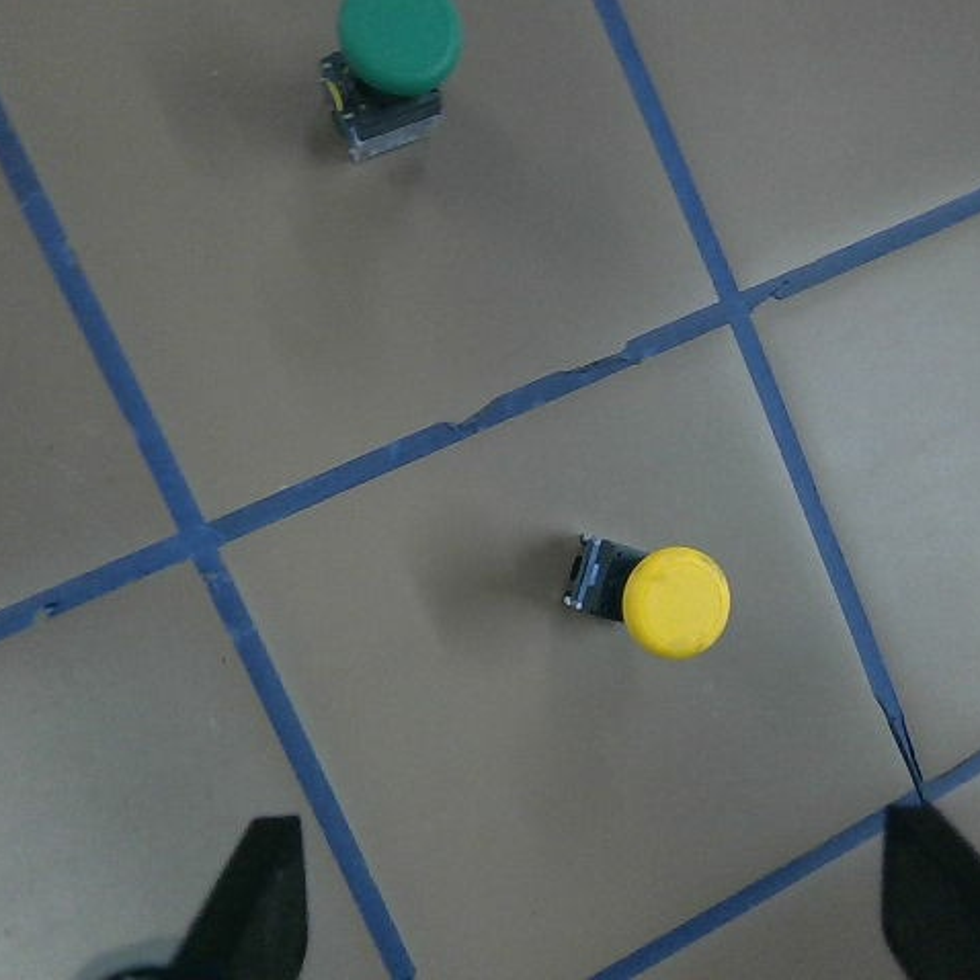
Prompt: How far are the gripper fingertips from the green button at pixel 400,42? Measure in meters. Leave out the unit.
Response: 0.242

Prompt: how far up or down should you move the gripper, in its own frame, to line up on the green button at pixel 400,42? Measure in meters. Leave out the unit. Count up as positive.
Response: 0.180

